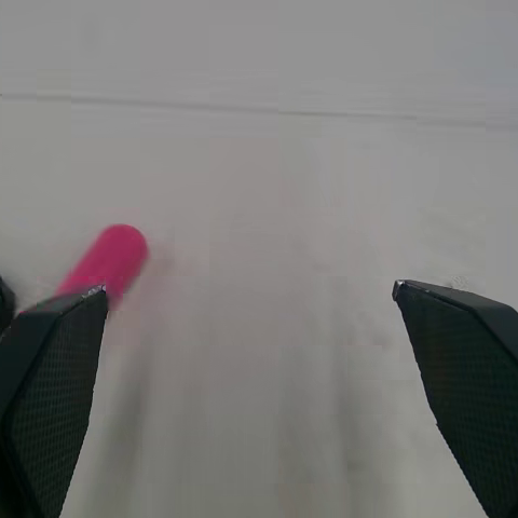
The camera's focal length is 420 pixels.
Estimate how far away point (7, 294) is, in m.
0.20
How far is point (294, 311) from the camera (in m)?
0.19
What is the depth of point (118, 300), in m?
0.19
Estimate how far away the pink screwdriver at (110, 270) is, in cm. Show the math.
Actual size ~ 2.5 cm
Opposite edges: (85, 253), (131, 285)
Size in pixels = sqrt((131 - 85)**2 + (285 - 253)**2) = 56 px
Distance = focal length * actual size / size in pixels = 420 * 2.5 / 56 = 18.8 cm
